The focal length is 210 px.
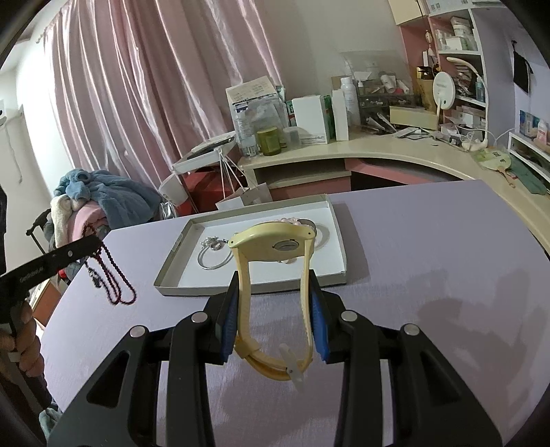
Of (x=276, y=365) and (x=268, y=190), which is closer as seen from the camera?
(x=276, y=365)

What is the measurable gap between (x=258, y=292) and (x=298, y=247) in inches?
6.89

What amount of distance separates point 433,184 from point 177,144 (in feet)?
3.701

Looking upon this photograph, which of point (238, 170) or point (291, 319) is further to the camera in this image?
point (238, 170)

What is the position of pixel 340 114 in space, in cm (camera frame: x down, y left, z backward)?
(-39.6, -24.0, -67.2)

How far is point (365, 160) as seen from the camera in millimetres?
663

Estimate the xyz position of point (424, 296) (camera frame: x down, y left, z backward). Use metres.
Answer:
(0.088, -0.182, -0.199)

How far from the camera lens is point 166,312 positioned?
280 millimetres

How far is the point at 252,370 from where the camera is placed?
19.1 centimetres

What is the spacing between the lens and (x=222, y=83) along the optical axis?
2.862ft

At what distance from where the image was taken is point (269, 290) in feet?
0.866

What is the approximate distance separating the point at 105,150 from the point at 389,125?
165.5 cm

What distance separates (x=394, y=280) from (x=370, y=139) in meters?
0.644

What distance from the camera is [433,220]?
0.289 m

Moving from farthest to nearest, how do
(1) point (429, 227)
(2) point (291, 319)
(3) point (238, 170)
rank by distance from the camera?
(3) point (238, 170) → (1) point (429, 227) → (2) point (291, 319)

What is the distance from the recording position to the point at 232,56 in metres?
0.786

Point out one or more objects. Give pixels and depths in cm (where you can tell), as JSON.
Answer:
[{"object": "tray", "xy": [339, 248]}, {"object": "dark beaded necklace", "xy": [112, 275]}, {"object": "yellow watch", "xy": [273, 275], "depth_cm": 29.6}]

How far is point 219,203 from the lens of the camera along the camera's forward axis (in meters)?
0.739
